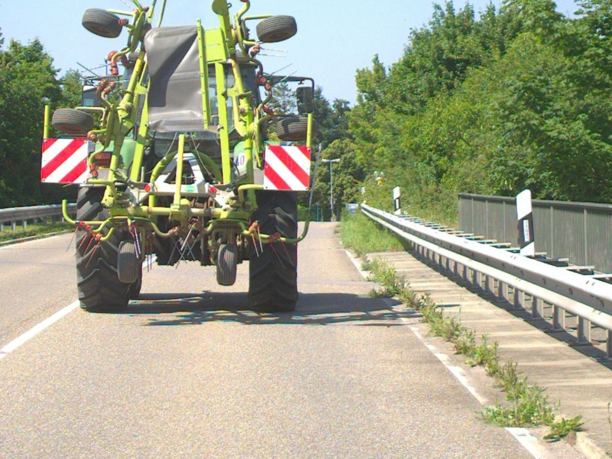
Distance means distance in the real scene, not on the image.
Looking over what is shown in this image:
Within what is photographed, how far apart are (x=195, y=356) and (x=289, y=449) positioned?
5330mm

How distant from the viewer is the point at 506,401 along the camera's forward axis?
13.1 m

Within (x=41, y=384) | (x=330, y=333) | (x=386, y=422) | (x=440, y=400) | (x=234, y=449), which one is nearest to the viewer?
(x=234, y=449)

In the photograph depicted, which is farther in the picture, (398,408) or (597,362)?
(597,362)

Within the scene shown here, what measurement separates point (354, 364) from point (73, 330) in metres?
4.21

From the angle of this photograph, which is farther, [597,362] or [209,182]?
[209,182]

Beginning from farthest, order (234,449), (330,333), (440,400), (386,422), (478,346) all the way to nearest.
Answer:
(330,333) → (478,346) → (440,400) → (386,422) → (234,449)

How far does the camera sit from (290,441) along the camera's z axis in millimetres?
11291

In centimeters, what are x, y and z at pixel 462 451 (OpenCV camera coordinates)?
(85, 120, 1082)

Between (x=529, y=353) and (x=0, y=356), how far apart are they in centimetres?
425

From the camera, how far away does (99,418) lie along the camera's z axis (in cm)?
1227

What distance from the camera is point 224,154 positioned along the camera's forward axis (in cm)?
2050

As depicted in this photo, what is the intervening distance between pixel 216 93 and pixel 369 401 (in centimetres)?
550

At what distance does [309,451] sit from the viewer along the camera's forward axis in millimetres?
10865

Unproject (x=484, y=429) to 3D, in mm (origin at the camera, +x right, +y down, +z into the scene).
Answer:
(1058, 1179, 11816)

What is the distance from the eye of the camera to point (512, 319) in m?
19.0

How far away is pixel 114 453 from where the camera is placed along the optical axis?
10.8m

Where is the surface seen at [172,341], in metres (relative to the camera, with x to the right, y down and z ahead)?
(-1.19, 0.98, 17.58)

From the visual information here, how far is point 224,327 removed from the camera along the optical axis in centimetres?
1906

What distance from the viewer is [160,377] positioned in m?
14.6

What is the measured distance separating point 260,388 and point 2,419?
2331 millimetres

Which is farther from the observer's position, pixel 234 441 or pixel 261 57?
pixel 261 57

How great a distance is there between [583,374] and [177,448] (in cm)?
420
